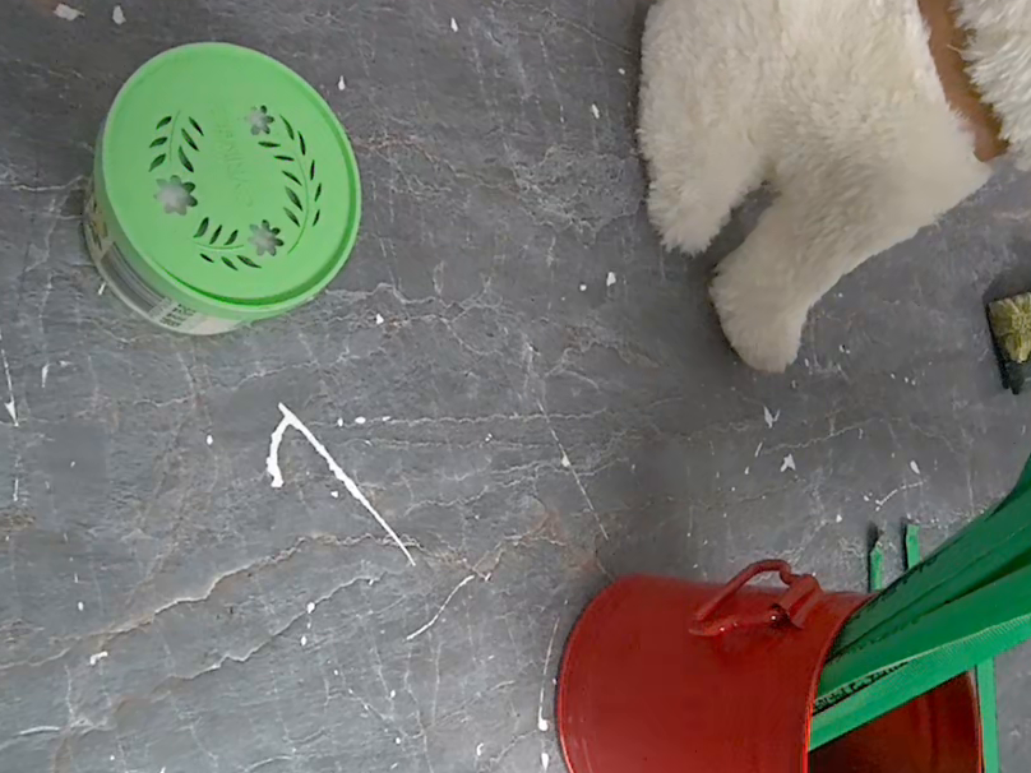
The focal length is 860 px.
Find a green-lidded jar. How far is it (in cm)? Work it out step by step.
Pixel: (226, 166)
Edge pixels: (96, 167), (359, 218)
Size in pixels = √((359 - 96)² + (218 - 167)²) = 268 px
True size ≈ 6.7 cm
Depth = focal length · true size / size in pixels = 860 · 6.7 / 268 = 21.5 cm
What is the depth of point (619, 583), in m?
0.341
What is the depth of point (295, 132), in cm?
23.5
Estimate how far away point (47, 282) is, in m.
0.240
